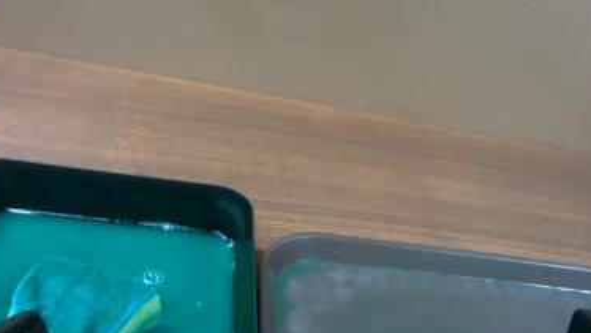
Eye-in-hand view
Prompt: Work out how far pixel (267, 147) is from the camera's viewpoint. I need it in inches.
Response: 20.0 in

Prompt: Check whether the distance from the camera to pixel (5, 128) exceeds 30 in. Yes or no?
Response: no

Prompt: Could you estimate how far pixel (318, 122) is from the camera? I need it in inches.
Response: 22.9 in

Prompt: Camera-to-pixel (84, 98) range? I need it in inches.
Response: 20.1 in

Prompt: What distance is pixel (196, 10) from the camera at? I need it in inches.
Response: 22.0 in

